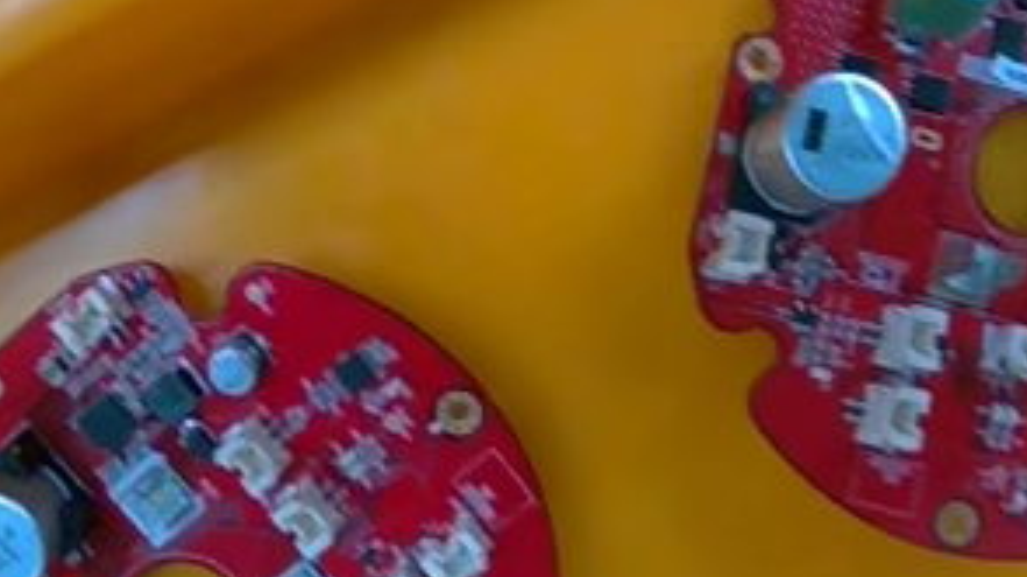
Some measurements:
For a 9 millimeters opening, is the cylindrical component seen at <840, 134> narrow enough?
no
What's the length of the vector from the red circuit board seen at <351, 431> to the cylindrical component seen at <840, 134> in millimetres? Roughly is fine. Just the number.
72
